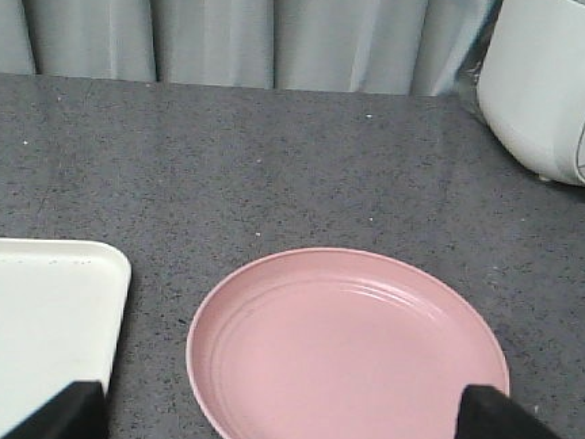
Projected onto the approach axis, the distance from the fingertips to the pink plate comes to 28.2 cm.
Relative to the jaws, the side-to-side position of the pink plate is 3.5 cm right.
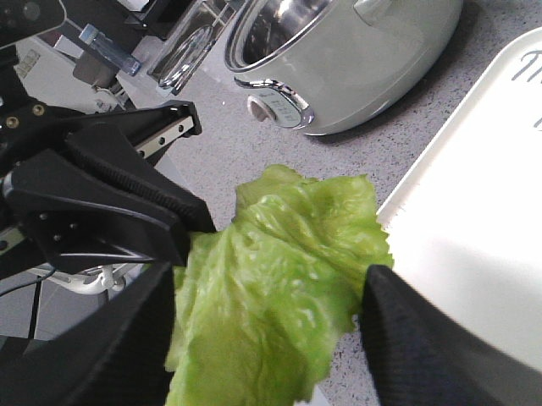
Projected onto the approach axis, the distance from the fingertips to the white cooker comes to 29.1 cm.
Relative to the jaws, the side-to-side position of the white cooker is 4.9 cm right.
